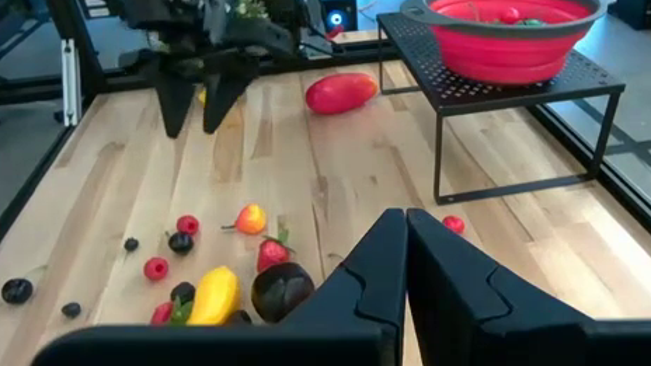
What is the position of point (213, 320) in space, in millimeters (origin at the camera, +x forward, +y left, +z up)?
(416, 96, -120)

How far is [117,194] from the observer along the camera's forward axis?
61.8 centimetres

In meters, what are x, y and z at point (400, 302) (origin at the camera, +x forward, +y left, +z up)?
(0.064, -0.011, -0.017)

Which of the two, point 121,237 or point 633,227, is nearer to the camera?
point 633,227

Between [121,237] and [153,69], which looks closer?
[153,69]

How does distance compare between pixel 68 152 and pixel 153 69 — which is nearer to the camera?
pixel 153 69

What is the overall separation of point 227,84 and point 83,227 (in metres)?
0.268

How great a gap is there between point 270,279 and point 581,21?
1.232 feet

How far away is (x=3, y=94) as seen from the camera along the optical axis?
881 millimetres

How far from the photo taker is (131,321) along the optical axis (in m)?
0.452

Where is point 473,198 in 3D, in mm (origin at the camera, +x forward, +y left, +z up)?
(543, -181, -19)

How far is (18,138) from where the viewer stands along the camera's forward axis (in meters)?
0.788

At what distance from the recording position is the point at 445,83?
19.47 inches

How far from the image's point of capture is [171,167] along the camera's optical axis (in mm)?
659

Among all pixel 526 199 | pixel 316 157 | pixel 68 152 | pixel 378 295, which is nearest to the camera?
pixel 378 295

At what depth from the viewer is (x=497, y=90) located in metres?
0.472

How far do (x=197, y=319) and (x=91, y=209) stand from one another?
0.883 feet

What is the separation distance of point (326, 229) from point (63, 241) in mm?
302

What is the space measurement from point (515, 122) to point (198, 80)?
1.511 feet

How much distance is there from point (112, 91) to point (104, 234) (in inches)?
16.69

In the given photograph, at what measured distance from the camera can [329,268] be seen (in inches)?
18.91

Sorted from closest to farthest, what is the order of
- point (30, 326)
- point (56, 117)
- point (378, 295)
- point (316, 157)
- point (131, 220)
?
point (378, 295) → point (30, 326) → point (131, 220) → point (316, 157) → point (56, 117)

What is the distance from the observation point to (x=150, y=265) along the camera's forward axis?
1.613 feet
